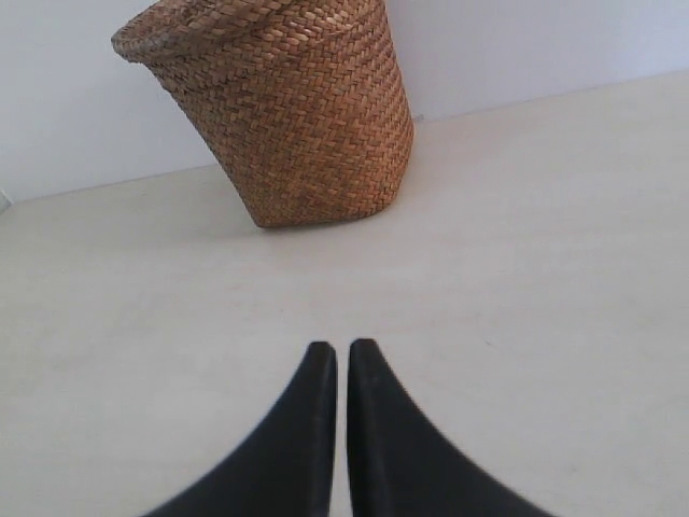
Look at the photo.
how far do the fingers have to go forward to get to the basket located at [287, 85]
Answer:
0.348 metres forward.
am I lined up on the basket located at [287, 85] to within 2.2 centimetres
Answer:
no
